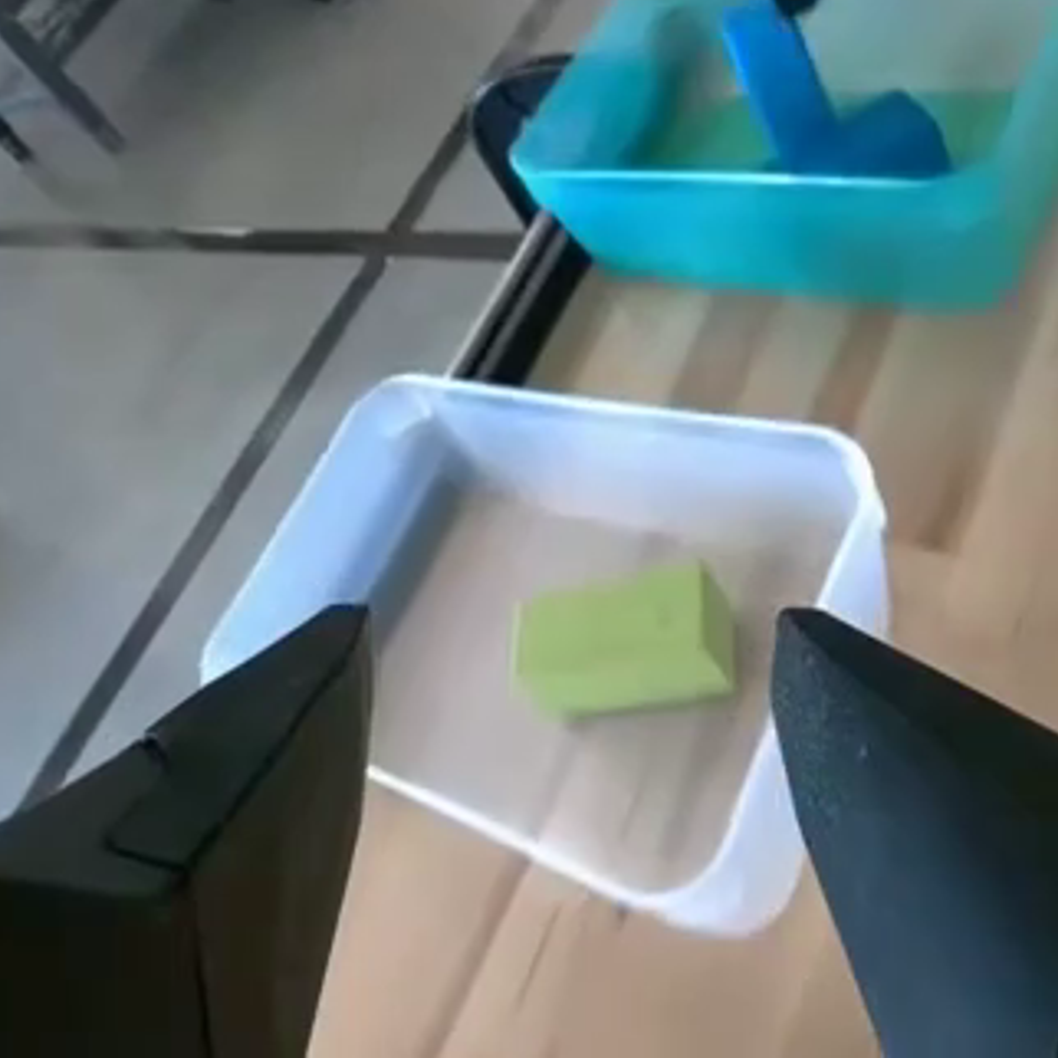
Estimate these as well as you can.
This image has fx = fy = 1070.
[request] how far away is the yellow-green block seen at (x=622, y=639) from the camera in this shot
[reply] ~31.4 cm
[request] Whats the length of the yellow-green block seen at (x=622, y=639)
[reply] ~6.7 cm
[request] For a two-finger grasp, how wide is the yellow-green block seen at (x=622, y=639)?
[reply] ~4.0 cm
